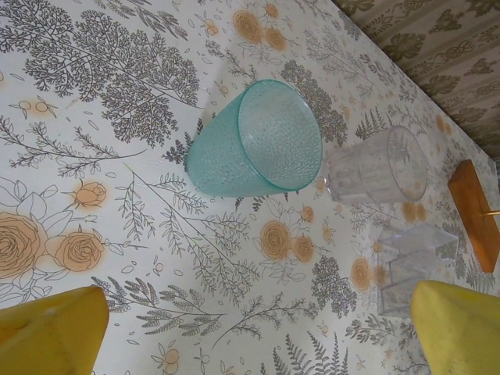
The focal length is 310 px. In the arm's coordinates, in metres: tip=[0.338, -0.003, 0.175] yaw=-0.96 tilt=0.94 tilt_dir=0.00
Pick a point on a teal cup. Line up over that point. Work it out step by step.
Teal cup: at (258, 141)
Going straight down, the gripper lands at: (122, 285)
Gap right in the picture ≈ 0.093 m
Gap up in the picture ≈ 0.118 m
Picture right, in the arm's axes = (cos(yaw), sin(yaw)) = (cos(-0.96), sin(-0.96)) = (0.574, -0.819)
Picture up, in the arm's axes = (-sin(yaw), cos(yaw)) = (0.819, 0.574)
Move = gap right × picture right + gap up × picture up = 0.093 × (0.574, -0.819) + 0.118 × (0.819, 0.574) = (0.150, -0.008) m
Target = tip + move = (0.338, -0.003) + (0.150, -0.008) = (0.488, -0.011) m
Distance to move = √(0.150² + (-0.008)²) = 0.150 m
Already lined up (within 0.02 m)? 0.150 ≥ 0.02, so no
